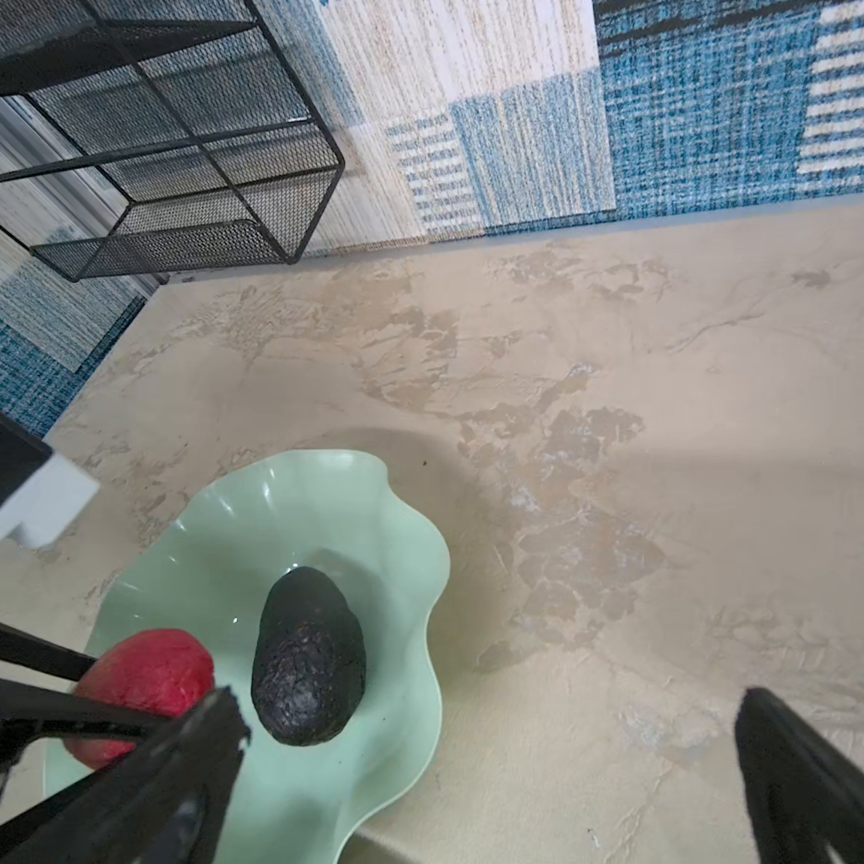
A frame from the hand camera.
1. In the camera image, which way should you move to go from the red apple toward the avocado, right or left?
right
2. If this photo were rotated 90 degrees clockwise, would the red apple end up below or above the avocado?
above
